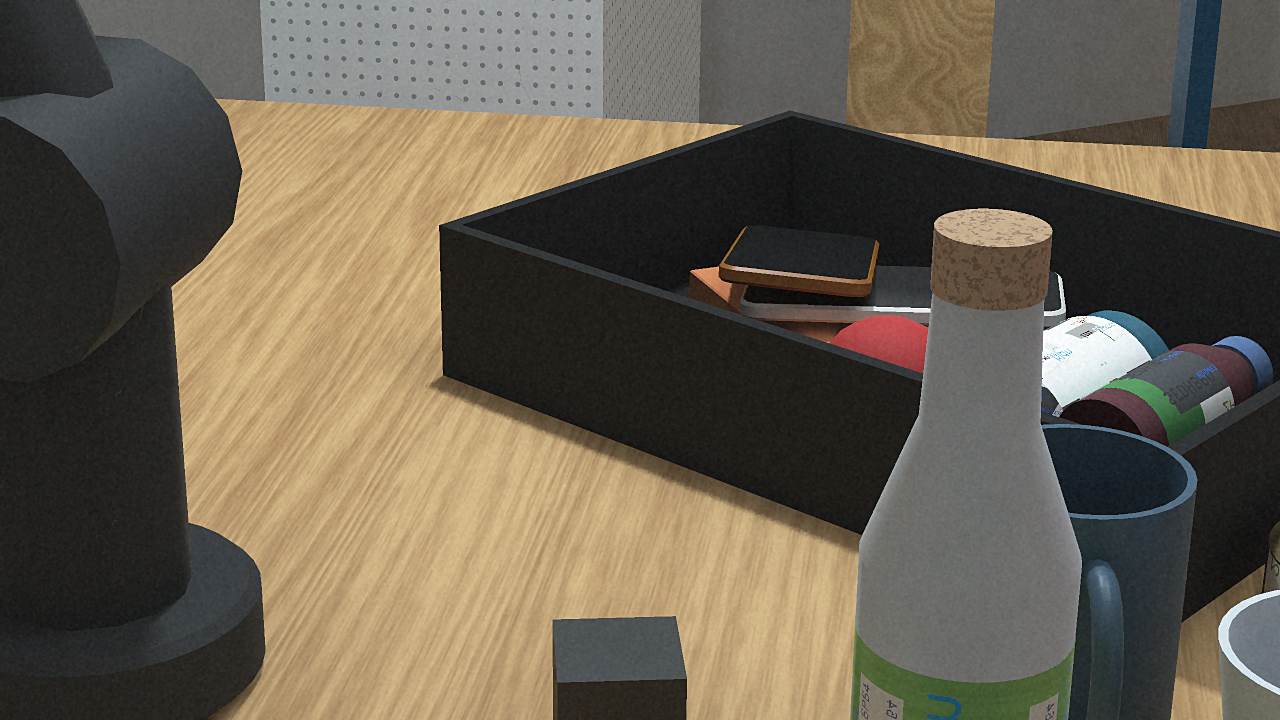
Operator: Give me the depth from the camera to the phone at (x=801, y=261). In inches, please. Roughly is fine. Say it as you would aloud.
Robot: Forty-three inches.
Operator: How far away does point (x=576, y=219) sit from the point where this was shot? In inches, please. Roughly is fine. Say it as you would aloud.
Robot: Forty-four inches.
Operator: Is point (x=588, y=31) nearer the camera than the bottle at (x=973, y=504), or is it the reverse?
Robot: The bottle at (x=973, y=504).
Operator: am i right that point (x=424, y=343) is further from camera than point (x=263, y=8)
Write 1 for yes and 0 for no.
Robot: 0
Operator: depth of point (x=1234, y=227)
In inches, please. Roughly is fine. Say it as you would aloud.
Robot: Forty-two inches.
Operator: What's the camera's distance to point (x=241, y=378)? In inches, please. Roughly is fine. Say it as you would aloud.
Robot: Forty-three inches.
